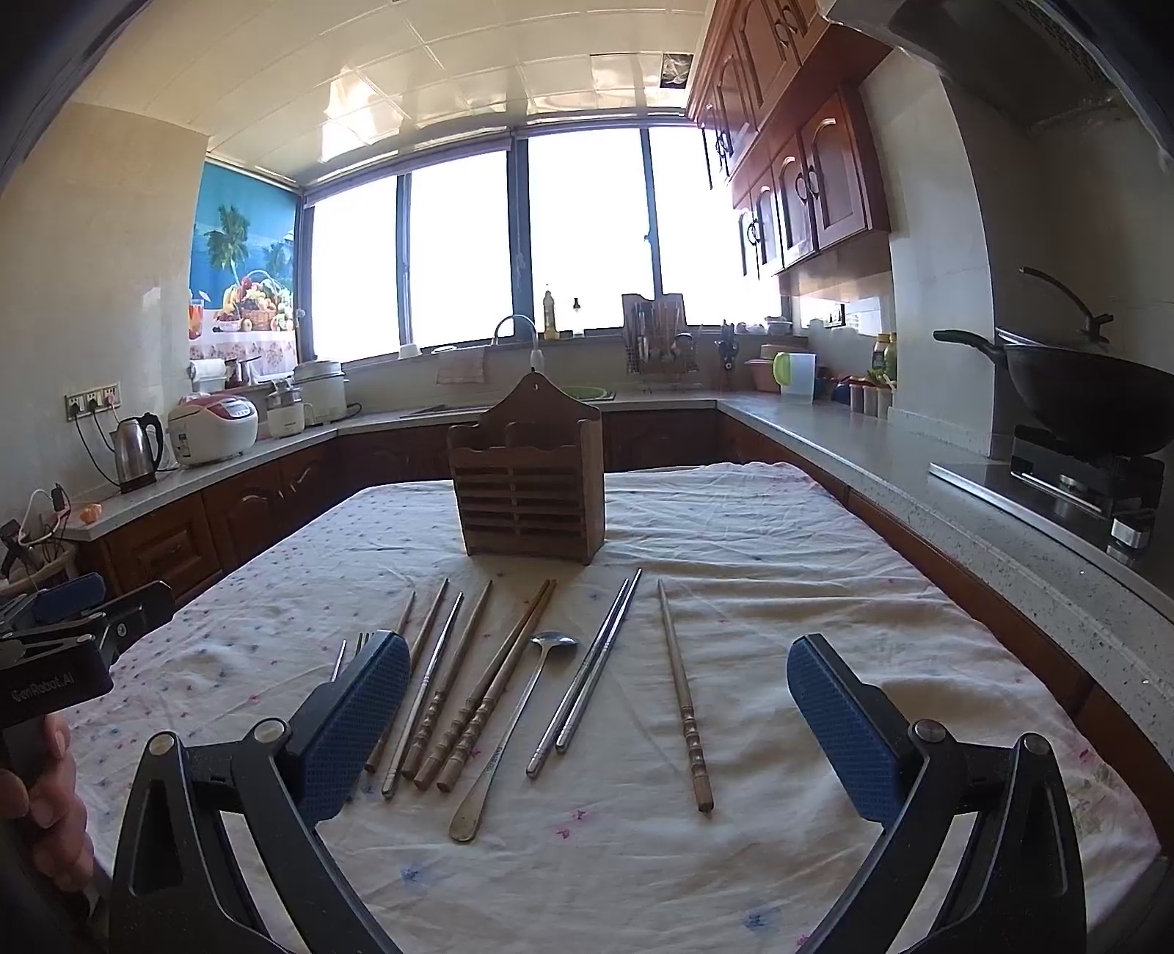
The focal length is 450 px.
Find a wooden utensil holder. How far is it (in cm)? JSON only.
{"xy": [530, 485], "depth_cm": 43.5}
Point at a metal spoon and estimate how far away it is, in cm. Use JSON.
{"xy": [514, 723], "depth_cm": 23.5}
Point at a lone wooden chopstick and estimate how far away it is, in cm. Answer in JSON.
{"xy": [684, 705], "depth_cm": 23.9}
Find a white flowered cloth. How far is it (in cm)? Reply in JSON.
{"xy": [734, 529], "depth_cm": 49.7}
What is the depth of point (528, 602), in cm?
37.4
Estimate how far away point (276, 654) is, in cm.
28.5
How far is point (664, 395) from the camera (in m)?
1.625
